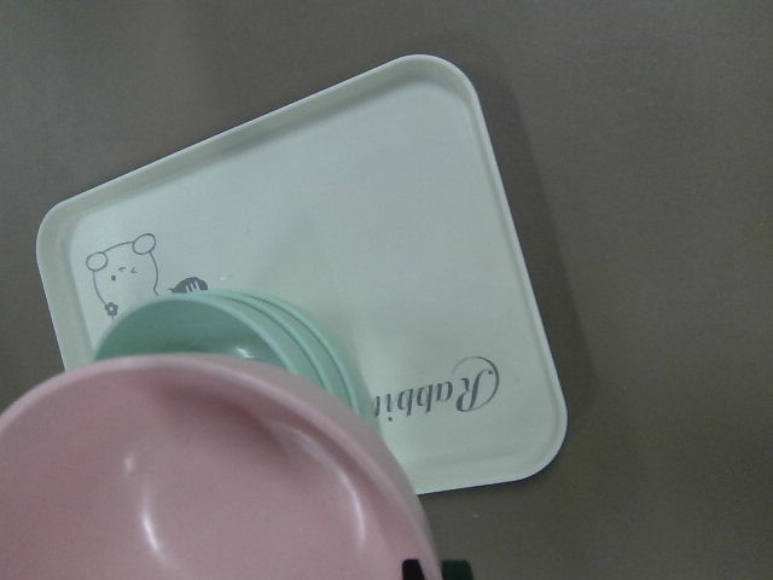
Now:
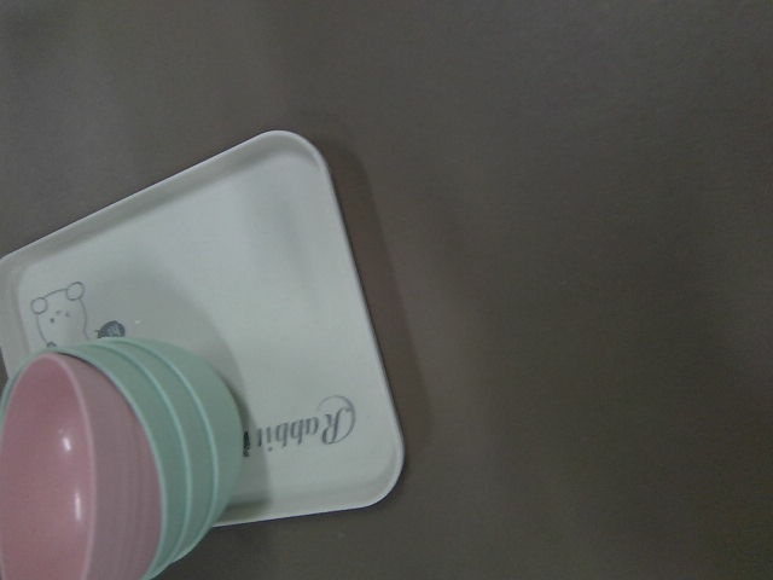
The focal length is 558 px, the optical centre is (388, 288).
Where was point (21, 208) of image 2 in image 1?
[75, 150]
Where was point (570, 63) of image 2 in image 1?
out of view
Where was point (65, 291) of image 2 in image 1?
[132, 245]
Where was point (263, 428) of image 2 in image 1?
[382, 395]
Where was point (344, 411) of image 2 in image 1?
[486, 374]
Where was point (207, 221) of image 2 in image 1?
[317, 161]
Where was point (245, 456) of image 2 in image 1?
hidden
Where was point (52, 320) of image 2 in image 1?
[113, 278]
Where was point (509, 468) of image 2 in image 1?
[688, 433]
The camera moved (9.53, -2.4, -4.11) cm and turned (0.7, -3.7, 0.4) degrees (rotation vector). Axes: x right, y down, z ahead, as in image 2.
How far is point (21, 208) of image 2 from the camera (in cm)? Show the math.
In image 1: (75, 150)
Lens distortion: small
Without the rotation = (75, 150) rotated by (-0.7, 3.7, -0.4) degrees = (121, 164)
Parallax in x = 121 - 21 = 100 px
Pixels from centre = 121 - 388 = -267 px
Depth = (focal length * move right - pixels from centre * move ahead) / parallax = (558 * 9.53 - (-267) * (-4.11)) / 100 = (5317.74 - 1097.37) / 100 = 4220.37 / 100 = 42.2 cm
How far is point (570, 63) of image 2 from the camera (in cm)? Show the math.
In image 1: out of view, so can't triangulate
Depth by eye ≈ 26.6 cm
